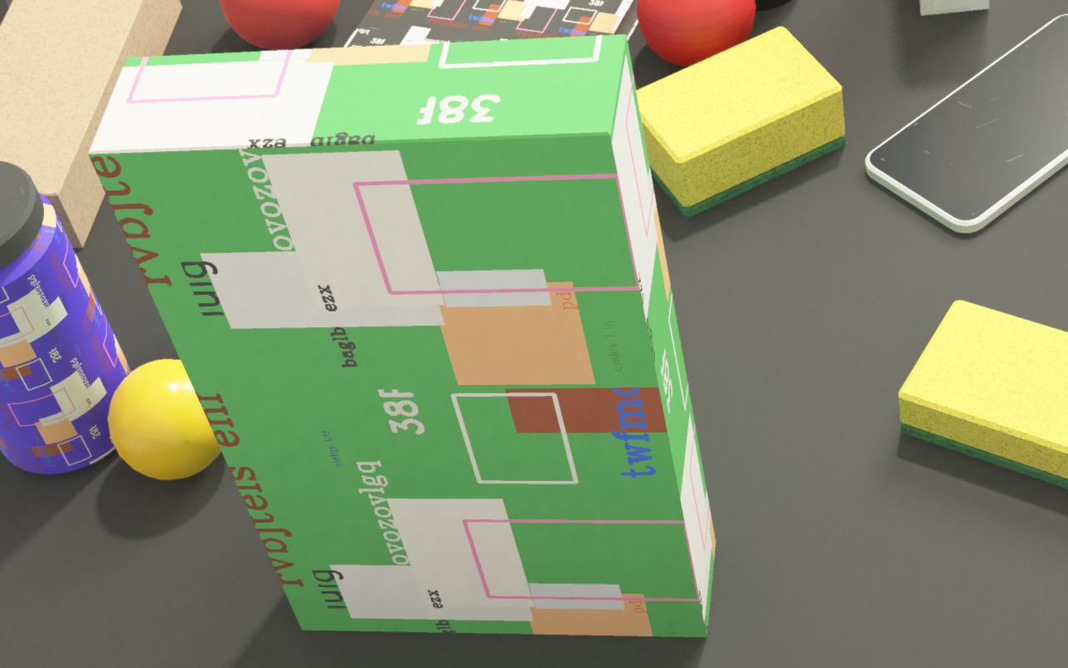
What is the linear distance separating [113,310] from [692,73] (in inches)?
12.74

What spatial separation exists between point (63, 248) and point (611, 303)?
0.318m

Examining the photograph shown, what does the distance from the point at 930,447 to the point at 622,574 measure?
0.545ft

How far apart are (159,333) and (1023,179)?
440 millimetres

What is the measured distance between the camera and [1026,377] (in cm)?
88.7

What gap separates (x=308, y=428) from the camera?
78.5 centimetres

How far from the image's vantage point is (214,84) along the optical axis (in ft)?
2.292

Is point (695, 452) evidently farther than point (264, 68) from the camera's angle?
Yes

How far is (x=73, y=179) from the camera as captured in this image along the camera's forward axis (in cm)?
107.9

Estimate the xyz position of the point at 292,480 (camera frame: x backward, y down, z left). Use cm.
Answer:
(-81.2, 5.9, 9.7)

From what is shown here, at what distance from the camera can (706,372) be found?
0.956 m

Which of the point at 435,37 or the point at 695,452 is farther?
the point at 435,37

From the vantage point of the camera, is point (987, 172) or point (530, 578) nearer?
point (530, 578)

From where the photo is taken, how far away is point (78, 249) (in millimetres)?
1091

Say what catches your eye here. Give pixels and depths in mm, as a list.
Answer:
- box [427,327]: 730 mm
- ball [161,422]: 928 mm

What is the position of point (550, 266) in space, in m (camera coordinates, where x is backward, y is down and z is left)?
(-0.698, -0.023, -0.006)

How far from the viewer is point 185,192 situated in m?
0.694

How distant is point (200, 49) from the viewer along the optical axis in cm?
119.1
